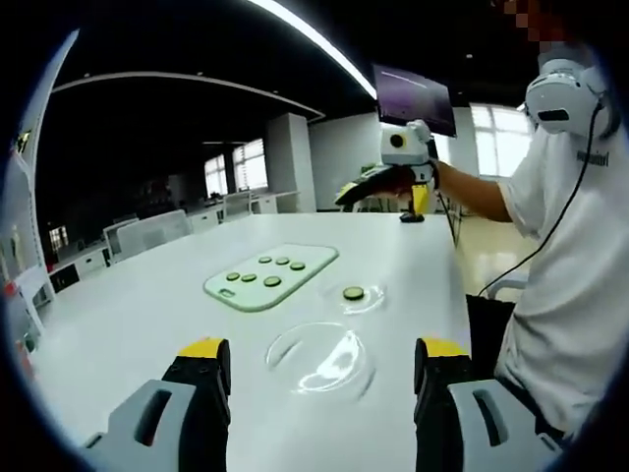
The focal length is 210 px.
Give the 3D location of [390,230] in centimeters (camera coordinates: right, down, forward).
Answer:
(22.2, -2.8, 63.2)

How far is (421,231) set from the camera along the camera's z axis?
0.585 m

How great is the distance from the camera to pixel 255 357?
0.199 meters

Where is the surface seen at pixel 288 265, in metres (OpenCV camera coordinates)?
(-0.068, 0.054, 0.438)

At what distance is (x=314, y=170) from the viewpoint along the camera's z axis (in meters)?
5.344

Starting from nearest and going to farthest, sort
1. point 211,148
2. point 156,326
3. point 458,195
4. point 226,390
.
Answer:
point 226,390, point 156,326, point 458,195, point 211,148

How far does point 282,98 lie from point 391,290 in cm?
396.5

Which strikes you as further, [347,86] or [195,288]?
[347,86]

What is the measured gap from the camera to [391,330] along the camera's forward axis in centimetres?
22.1

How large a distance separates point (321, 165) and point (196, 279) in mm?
5218

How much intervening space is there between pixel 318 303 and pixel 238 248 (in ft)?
1.359

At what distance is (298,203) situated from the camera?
4450 mm

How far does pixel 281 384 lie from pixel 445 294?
257 mm

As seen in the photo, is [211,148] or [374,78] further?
[211,148]

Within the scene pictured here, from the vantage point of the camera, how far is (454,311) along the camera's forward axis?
226 mm

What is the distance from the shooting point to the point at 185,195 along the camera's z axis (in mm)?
3514

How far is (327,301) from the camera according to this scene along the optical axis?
0.996 ft

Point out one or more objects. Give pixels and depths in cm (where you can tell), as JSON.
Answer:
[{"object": "white table", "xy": [147, 315]}, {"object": "wall-mounted monitor", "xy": [414, 100], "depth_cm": 81.2}]
